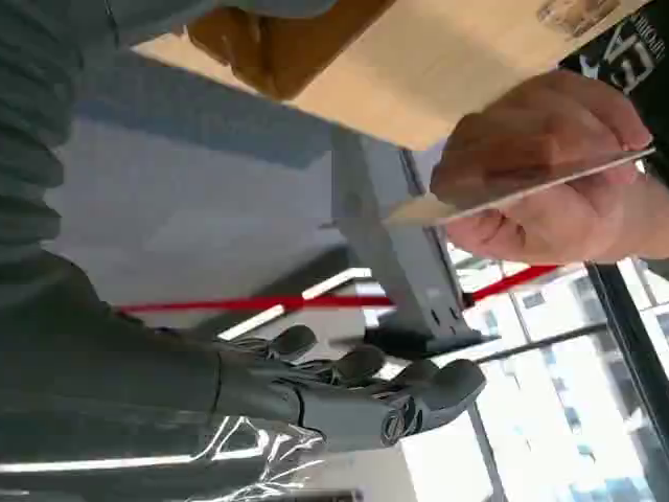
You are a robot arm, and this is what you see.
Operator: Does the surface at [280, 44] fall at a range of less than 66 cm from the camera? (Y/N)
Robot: Y
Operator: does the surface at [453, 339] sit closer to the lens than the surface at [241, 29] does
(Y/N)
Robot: N
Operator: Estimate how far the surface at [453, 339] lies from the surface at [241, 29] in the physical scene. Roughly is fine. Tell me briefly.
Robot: ~113 cm
